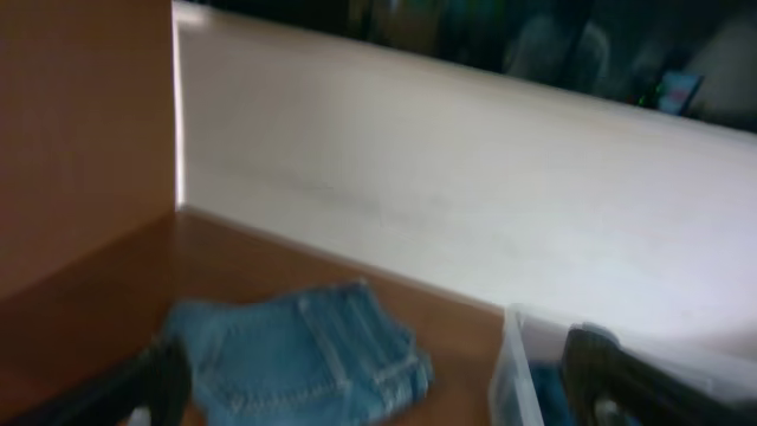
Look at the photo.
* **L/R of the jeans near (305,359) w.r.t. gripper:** Left.
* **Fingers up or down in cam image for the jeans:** Down.
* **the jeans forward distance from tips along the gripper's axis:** 260 mm.
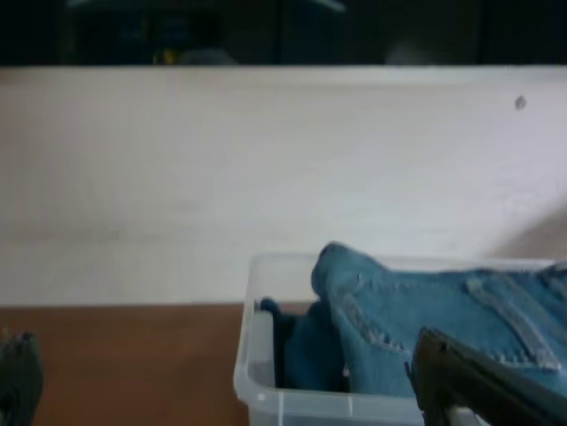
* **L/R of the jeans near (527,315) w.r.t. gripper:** Right.
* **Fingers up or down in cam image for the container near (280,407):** Down.
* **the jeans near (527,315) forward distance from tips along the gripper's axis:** 207 mm.
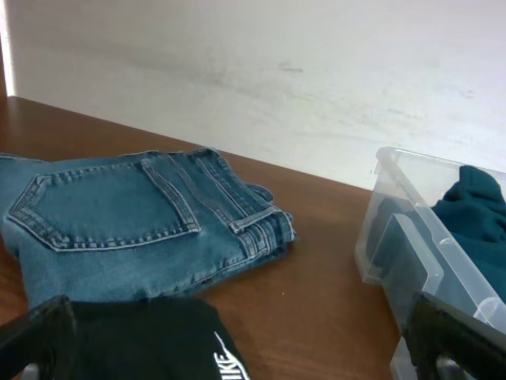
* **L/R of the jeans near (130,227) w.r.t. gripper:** Left.
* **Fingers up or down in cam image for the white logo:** Down.
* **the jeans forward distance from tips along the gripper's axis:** 193 mm.
